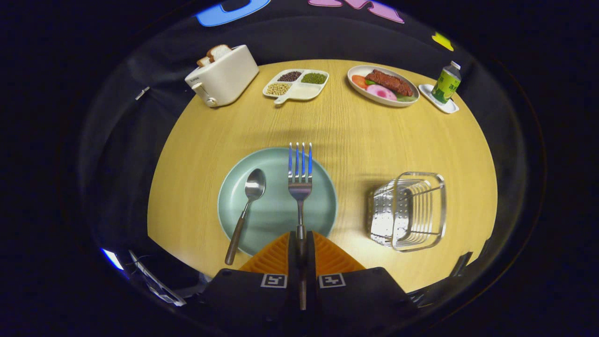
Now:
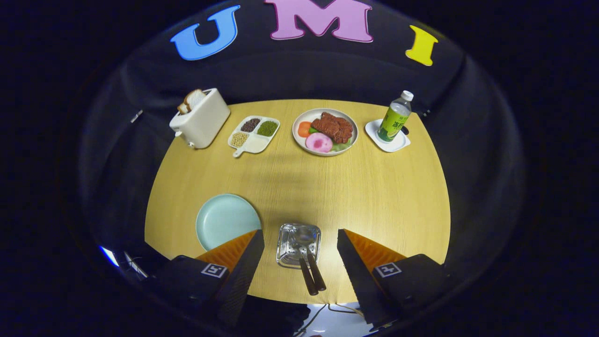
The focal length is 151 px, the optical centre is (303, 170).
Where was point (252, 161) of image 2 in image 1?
[302, 109]
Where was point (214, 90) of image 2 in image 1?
[242, 46]
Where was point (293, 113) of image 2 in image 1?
[339, 68]
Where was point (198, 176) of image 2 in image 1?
[220, 135]
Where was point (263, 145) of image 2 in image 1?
[313, 92]
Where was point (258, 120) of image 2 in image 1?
[299, 72]
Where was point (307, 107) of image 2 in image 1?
[353, 65]
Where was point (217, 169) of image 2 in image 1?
[249, 123]
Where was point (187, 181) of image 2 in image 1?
[203, 145]
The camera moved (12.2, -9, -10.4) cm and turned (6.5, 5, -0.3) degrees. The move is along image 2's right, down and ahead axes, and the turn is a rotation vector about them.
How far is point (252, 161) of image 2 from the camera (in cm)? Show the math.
Same point in image 1: (302, 109)
Lens distortion: too large to triangulate
Depth ≈ 43.2 cm
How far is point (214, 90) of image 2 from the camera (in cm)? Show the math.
Same point in image 1: (242, 46)
Lens distortion: too large to triangulate
Depth ≈ 41.6 cm
